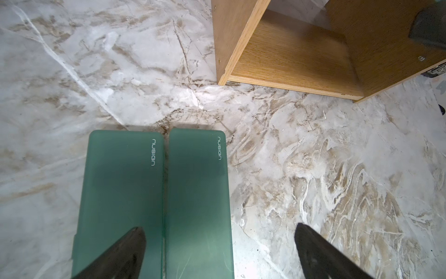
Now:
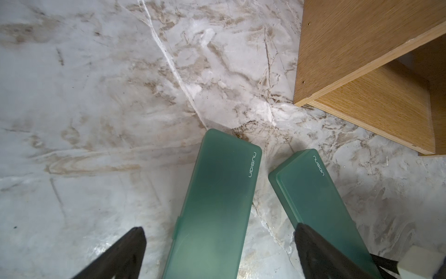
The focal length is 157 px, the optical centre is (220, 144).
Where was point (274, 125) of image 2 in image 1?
[202, 108]
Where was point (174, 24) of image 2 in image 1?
[70, 34]
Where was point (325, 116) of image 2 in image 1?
[253, 89]
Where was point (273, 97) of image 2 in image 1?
[195, 83]
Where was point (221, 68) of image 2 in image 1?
[133, 67]
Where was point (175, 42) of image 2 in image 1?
[74, 52]
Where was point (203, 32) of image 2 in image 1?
[105, 36]
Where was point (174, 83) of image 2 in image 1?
[80, 92]
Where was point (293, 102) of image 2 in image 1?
[217, 83]
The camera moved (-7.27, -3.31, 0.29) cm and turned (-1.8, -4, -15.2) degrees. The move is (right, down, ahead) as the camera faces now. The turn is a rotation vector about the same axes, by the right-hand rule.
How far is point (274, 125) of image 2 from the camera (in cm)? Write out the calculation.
In image 1: (202, 108)
Lens distortion: small
Corrected for the turn = (202, 108) rotated by (1.8, 4, 15.2) degrees = (224, 101)
Shift in x = 224 - 274 = -50 px
Pixels from centre = 224 - 220 = 4 px
Depth = (focal length * move right - pixels from centre * move ahead) / shift = (157 * (-7.27) - 4 * 0.29) / (-50) = (-1141.39 - 1.16) / (-50) = -1142.55 / (-50) = 22.9 cm
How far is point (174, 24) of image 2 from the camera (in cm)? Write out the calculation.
In image 1: (70, 34)
Lens distortion: small, but non-square pixels can throw off triangulation
Depth by eye ≈ 19.5 cm
